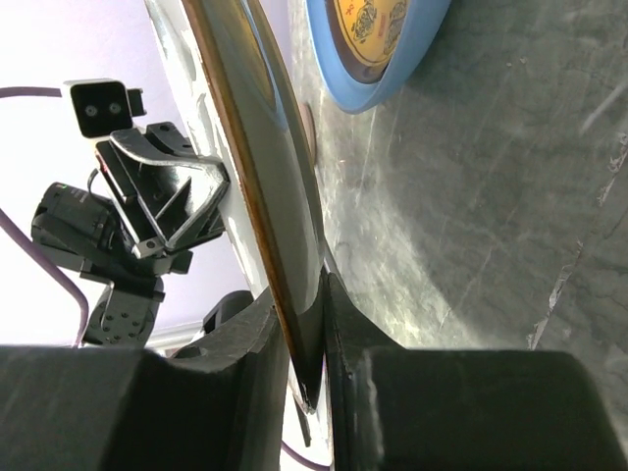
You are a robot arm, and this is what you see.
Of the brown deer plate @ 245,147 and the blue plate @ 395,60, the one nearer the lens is the brown deer plate.
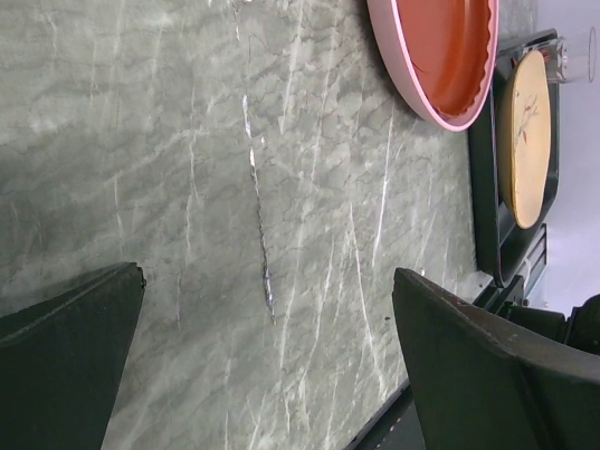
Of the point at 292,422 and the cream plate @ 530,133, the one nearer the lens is the point at 292,422.
